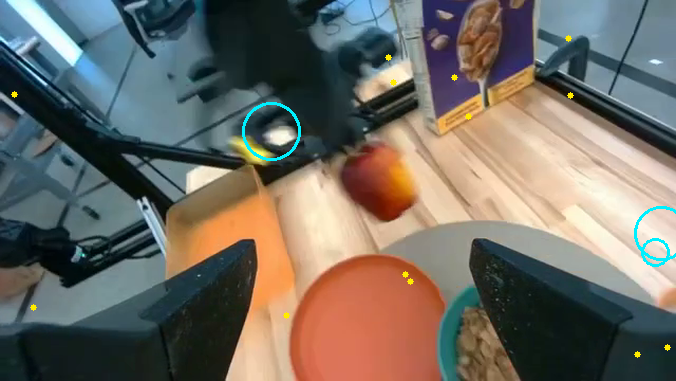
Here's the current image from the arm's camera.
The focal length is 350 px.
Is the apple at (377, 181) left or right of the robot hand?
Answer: right
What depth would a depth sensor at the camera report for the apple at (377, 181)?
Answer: approximately 0.336 meters
